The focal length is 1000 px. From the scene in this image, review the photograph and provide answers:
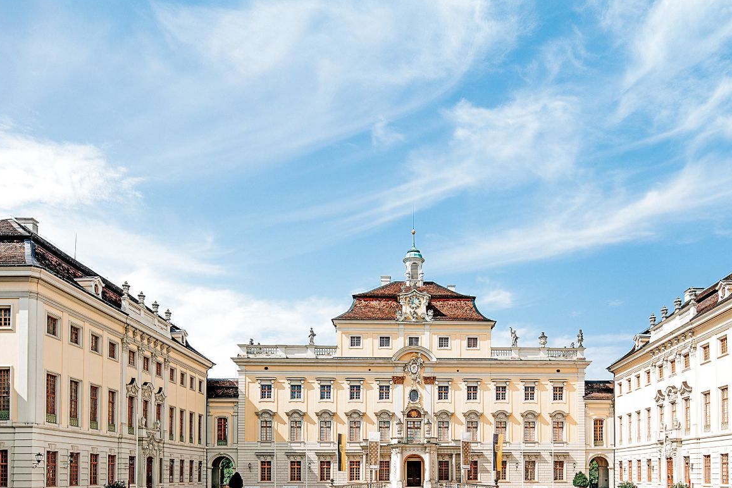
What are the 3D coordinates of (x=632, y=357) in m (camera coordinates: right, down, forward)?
(16.74, 7.14, 61.69)

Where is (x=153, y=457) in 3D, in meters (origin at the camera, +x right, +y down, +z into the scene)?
(-11.07, 11.17, 52.48)

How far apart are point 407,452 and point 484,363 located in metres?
8.35

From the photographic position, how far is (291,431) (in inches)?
2768

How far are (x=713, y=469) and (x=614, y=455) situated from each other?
24.1m

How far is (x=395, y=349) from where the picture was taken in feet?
233

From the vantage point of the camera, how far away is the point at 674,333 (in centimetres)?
5189

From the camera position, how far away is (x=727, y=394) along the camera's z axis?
143ft

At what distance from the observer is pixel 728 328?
4338 cm

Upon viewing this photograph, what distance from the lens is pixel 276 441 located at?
70030 mm

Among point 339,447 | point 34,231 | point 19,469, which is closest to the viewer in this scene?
point 19,469

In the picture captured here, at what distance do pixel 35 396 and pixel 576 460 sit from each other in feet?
142

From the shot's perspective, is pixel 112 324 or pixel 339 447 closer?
pixel 112 324

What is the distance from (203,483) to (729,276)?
37.4 metres

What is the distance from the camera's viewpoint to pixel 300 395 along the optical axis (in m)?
70.6

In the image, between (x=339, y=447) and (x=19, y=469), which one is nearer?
(x=19, y=469)

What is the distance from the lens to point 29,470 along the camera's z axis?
3636 centimetres

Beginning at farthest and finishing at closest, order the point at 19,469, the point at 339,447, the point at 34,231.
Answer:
1. the point at 339,447
2. the point at 34,231
3. the point at 19,469

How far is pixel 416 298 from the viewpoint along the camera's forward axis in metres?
71.1

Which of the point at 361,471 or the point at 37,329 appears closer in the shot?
the point at 37,329

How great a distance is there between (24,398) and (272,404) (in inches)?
1365

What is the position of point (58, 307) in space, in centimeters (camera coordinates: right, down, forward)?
(-1192, 250, 3945)

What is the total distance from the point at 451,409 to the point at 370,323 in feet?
27.4
